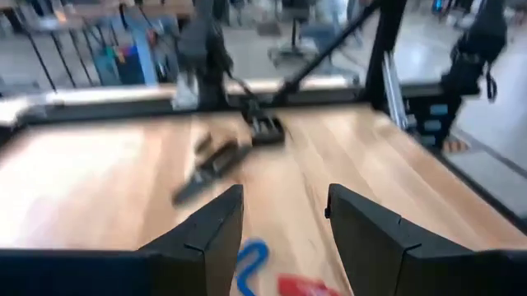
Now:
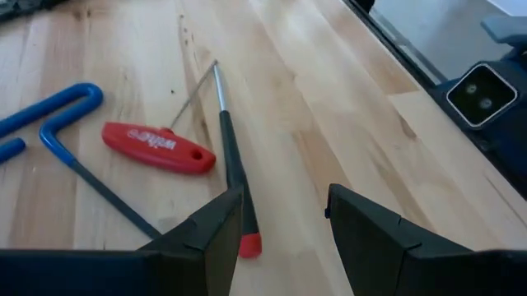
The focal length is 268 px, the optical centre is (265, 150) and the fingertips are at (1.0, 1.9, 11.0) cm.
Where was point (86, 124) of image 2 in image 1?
[260, 270]
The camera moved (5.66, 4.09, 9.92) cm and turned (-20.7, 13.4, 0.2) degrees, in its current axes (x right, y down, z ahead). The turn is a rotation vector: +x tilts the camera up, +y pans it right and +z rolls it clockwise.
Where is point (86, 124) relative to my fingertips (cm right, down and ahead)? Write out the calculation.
In image 1: (260, 270)
Lens distortion: small
With the camera's turn undone = (260, 270) rotated by (20.7, -13.4, -0.2) degrees = (199, 168)
Parallax in x = 199 - 86 = 113 px
Pixels from centre = 199 - 265 = -66 px
Depth = (focal length * move right - pixels from centre * move ahead) / parallax = (268 * 5.66 - (-66) * 9.92) / 113 = (1516.88 - (-654.72)) / 113 = 2171.6 / 113 = 19.2 cm
Right of the camera ≈ -13.0 cm
Down from the camera ≈ -1.9 cm
Offset = (right, down, depth) - fingertips = (-13.0, -1.9, 19.2) - (1.0, 1.9, 11.0) = (-14.0, -3.8, 8.2) cm
Would closing now pinch that exact spot? no
